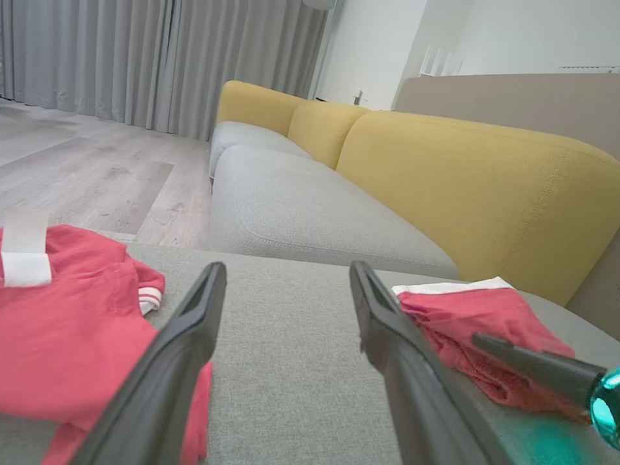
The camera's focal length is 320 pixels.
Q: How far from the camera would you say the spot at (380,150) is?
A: 1.33 meters
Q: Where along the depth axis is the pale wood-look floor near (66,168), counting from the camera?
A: 1.54 meters
